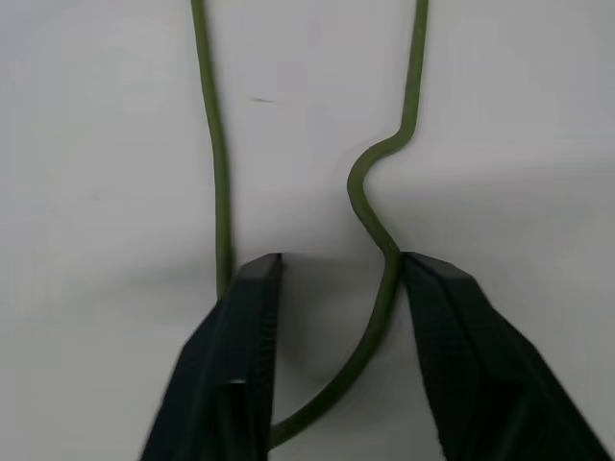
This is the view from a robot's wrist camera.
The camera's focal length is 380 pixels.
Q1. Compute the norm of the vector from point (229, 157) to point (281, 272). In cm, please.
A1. 3.6 centimeters

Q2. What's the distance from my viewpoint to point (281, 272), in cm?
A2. 9.5 centimeters

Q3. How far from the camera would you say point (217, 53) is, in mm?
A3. 112 millimeters

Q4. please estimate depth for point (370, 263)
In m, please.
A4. 0.099 meters

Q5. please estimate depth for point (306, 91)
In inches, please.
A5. 4.3 inches

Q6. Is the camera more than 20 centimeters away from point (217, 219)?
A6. nope

